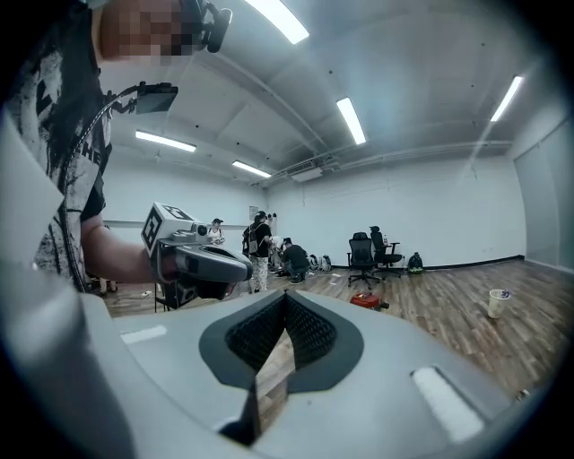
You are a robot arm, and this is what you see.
Operator: Which is nearest the camera out of pixel x=401, y=157 and pixel x=258, y=204?
Robot: Pixel x=401, y=157.
Operator: whats closer to the camera pixel x=278, y=209 or pixel x=356, y=272
Robot: Pixel x=356, y=272.
Operator: Check whether the distance from the camera to pixel x=331, y=203 exceeds 20 feet. Write 1 for yes and 0 for no.
Robot: 0
Operator: Depth estimate for pixel x=413, y=237, please. No need to be exact.
Robot: 8 feet.
Operator: Pixel x=258, y=204 is how far from pixel x=278, y=209? No need to be exact.
Robot: 3 feet.
Operator: depth from camera for pixel x=339, y=170
No need to be exact.
Robot: 12 feet.
